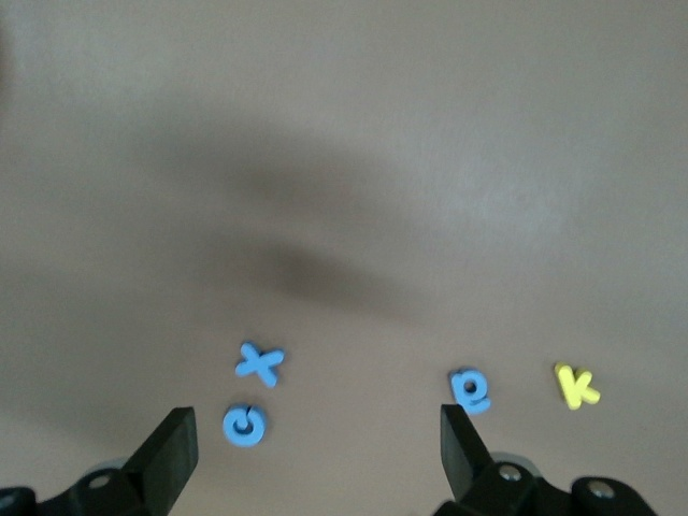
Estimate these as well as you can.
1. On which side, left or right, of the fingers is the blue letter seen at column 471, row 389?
Easy: right.
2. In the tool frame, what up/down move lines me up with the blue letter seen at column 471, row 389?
It's 2.0 inches down in the gripper's frame.
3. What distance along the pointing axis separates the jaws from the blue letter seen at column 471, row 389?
5.2 inches along the approach axis.
